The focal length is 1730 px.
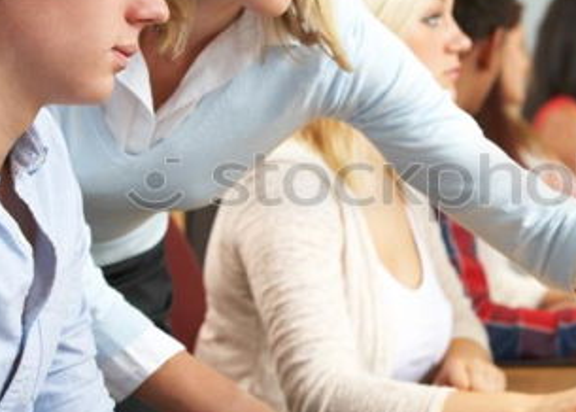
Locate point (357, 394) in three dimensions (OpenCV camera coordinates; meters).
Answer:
(0.08, 0.21, 1.91)

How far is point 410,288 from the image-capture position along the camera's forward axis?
7.25 ft

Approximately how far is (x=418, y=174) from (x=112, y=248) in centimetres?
44

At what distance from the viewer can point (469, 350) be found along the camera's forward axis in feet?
7.47

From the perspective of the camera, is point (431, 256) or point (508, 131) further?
point (508, 131)

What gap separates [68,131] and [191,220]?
0.95 meters

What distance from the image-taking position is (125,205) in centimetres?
192

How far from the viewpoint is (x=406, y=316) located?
217 cm

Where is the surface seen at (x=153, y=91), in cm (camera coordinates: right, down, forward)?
(-14, -12, 181)

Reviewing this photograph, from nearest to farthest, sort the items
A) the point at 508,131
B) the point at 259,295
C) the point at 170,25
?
1. the point at 170,25
2. the point at 259,295
3. the point at 508,131

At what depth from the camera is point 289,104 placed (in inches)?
70.3

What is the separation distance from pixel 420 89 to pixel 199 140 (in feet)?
0.78

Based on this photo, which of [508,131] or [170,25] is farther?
[508,131]

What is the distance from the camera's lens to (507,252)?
1.79 metres

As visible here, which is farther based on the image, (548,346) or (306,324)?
(548,346)

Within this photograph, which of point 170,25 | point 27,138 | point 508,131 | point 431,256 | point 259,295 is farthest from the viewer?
point 508,131

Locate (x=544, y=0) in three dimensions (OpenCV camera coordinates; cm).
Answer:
(103, -83, 690)

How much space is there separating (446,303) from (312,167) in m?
0.28

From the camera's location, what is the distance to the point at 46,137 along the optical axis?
130 centimetres

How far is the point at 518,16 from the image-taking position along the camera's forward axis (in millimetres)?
2986

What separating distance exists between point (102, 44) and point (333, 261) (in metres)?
0.94

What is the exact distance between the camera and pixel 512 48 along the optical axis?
128 inches

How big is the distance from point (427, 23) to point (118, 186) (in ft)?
1.96
